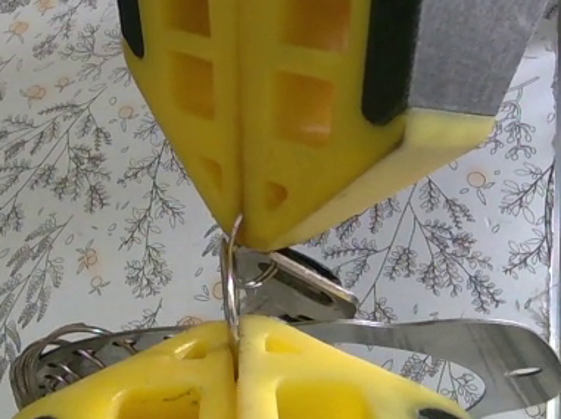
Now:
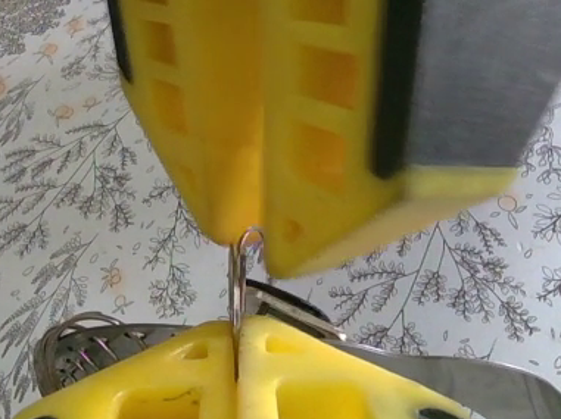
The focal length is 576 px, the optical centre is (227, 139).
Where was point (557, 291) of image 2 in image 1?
[522, 265]
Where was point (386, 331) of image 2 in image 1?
[358, 306]
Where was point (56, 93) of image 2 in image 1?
[28, 73]
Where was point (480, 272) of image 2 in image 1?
[449, 247]
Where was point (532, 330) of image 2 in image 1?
[498, 302]
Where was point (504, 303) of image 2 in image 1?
[472, 277]
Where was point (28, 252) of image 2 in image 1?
[3, 234]
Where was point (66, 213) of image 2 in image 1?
[41, 195]
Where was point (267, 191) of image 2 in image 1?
moved
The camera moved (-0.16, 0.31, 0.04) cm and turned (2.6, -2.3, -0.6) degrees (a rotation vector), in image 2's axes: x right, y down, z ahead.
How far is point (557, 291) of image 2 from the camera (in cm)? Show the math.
Same point in image 1: (522, 265)
Lens distortion: small
Without the rotation = (522, 265) rotated by (-2.6, 2.3, 0.6) degrees = (554, 299)
Shift in y = 299 - 291 = 8 px, too small to triangulate
Depth ≈ 25.5 cm
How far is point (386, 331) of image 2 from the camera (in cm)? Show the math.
Same point in image 1: (358, 306)
Lens distortion: small
Without the rotation = (358, 306) rotated by (-2.6, 2.3, 0.6) degrees = (383, 338)
Shift in y = 338 - 331 = 7 px, too small to triangulate
Depth ≈ 25.7 cm
